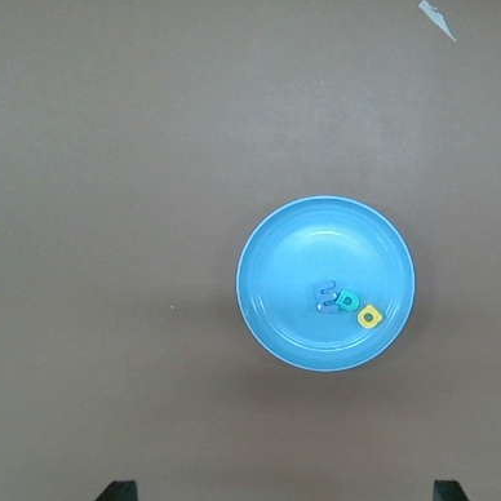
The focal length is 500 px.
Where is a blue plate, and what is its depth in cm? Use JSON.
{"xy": [322, 242], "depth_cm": 56.3}
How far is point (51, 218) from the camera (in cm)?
56.5
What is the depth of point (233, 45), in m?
0.529
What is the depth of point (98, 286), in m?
0.580
